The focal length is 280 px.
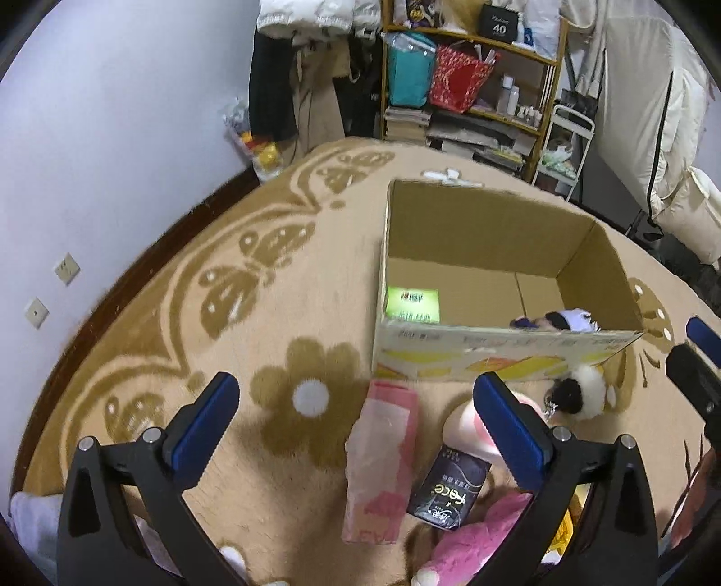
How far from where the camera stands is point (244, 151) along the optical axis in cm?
111.0

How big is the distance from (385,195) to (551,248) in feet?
0.842

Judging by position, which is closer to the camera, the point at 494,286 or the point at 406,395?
the point at 406,395

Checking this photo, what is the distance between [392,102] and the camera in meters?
0.927

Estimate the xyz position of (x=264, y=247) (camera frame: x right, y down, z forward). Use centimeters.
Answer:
(-12.1, -6.2, 35.1)

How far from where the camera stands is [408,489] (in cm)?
17.0

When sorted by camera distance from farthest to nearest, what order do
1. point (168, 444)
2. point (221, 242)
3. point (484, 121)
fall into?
1. point (484, 121)
2. point (221, 242)
3. point (168, 444)

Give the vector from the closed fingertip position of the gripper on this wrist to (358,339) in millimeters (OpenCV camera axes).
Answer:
(2, 8, 134)

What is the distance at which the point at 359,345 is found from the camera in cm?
26.1

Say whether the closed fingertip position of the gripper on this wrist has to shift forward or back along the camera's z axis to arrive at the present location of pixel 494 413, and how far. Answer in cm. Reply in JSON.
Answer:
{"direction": "back", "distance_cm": 4.4}

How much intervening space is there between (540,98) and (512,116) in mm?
228

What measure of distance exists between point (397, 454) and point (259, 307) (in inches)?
7.92

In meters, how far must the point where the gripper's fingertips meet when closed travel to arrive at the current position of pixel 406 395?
0.105

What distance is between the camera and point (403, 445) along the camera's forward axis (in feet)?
0.623

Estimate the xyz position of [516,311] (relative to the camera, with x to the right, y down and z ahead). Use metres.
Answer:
(0.181, 0.019, 0.278)

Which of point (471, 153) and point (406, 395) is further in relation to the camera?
point (471, 153)

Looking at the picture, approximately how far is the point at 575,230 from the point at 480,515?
0.991 feet

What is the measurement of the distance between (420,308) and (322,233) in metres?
0.180

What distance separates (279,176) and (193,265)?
0.260m

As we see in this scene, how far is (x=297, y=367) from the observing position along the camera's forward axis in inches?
9.68

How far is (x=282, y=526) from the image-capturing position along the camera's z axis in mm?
156

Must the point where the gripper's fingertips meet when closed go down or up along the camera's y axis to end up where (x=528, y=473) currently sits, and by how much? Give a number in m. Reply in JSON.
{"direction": "down", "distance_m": 0.018}

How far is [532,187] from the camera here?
47.4 cm

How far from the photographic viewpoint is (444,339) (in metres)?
0.161

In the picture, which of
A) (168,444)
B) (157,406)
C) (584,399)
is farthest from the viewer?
(157,406)

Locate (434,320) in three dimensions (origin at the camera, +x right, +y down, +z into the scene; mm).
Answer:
(68, 23, 235)

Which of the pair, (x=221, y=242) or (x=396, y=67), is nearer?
(x=221, y=242)
